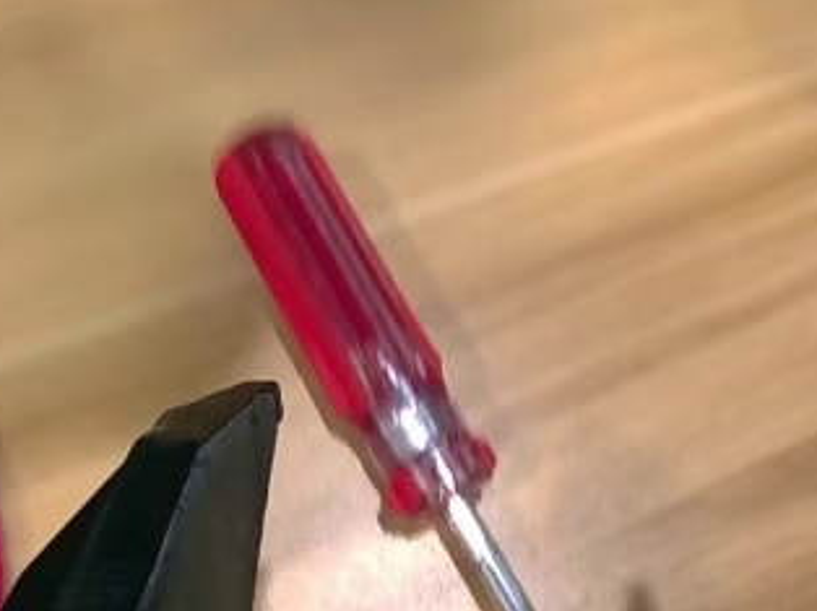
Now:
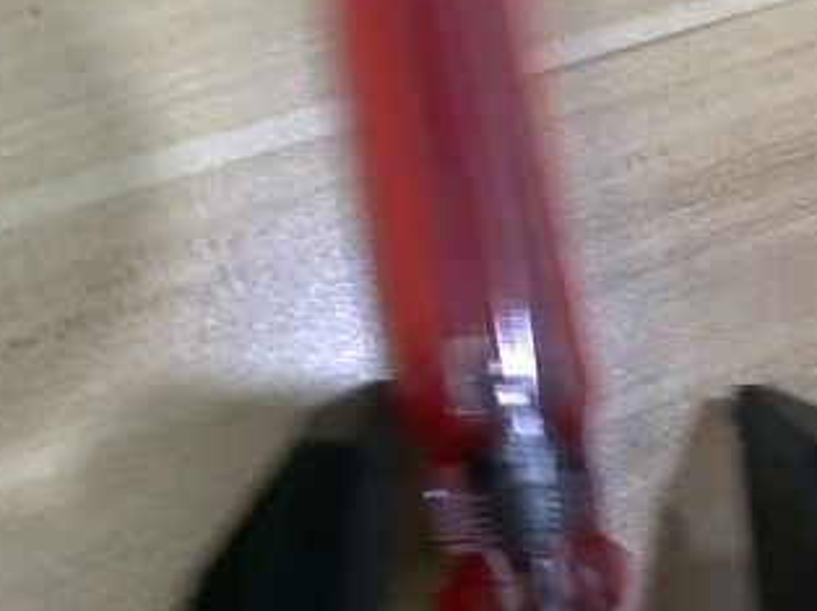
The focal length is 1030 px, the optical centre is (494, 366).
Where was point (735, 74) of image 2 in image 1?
[595, 188]
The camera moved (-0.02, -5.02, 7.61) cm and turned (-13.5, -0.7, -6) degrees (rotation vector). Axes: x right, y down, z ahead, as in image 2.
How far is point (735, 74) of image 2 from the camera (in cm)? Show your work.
Match in image 1: (595, 188)
Lens distortion: small
Without the rotation = (595, 188) rotated by (13.5, 0.7, 6) degrees = (648, -64)
Parallax in y = -64 − 74 = -138 px
Pixels from centre = -64 − 366 = -430 px
Depth = (focal length × move down − pixels from centre × move ahead) / parallax = (1030 × (-5.02) − (-430) × 7.61) / (-138) = (-5170.6 − (-3272.3)) / (-138) = -1898.3 / (-138) = 13.8 cm
